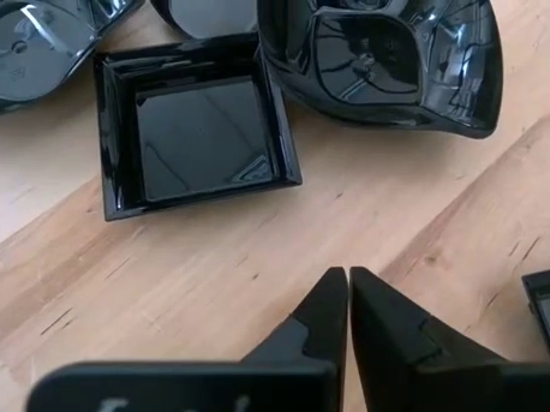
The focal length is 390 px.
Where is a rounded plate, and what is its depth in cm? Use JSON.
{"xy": [383, 60], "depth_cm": 15.6}
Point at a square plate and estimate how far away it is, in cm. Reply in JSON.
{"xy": [197, 120], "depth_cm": 14.5}
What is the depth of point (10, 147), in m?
0.14
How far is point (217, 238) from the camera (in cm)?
13.6
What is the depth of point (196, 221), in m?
0.14
